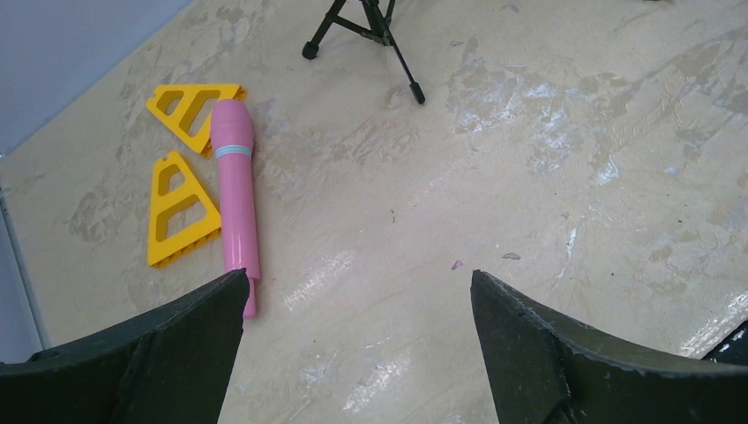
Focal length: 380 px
fingertip plane to the pink microphone at (232, 132) - 249 mm
the pink microphone at (232, 132) side relative to gripper (left/right) - left
